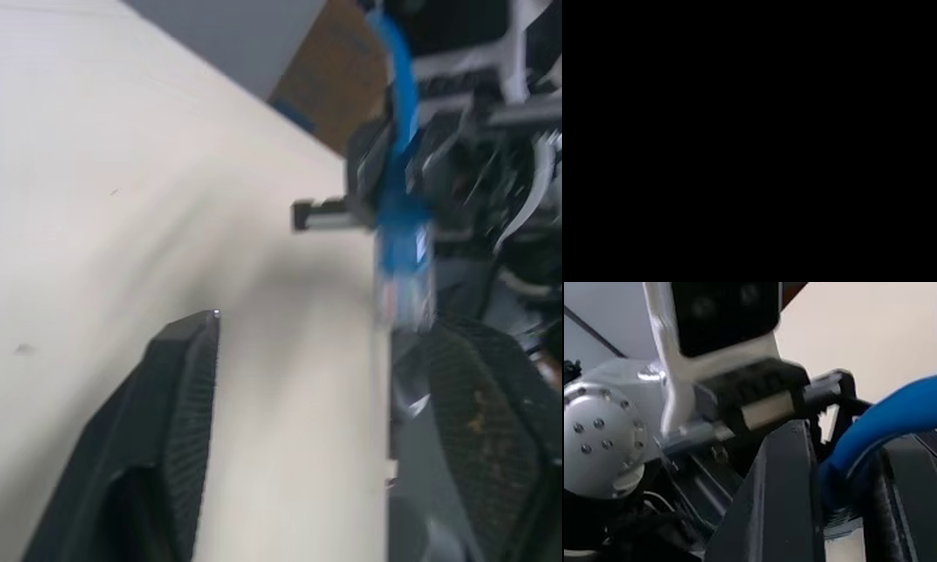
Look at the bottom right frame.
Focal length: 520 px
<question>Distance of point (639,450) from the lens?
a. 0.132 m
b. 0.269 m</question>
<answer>b. 0.269 m</answer>
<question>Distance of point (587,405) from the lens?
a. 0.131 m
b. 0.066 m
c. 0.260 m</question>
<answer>c. 0.260 m</answer>
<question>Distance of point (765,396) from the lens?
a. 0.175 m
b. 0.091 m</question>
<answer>a. 0.175 m</answer>
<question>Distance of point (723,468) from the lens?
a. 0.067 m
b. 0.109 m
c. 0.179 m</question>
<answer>c. 0.179 m</answer>
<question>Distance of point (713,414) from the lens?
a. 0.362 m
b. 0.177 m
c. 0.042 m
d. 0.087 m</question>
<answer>b. 0.177 m</answer>
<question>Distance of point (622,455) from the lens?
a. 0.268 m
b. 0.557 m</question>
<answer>a. 0.268 m</answer>
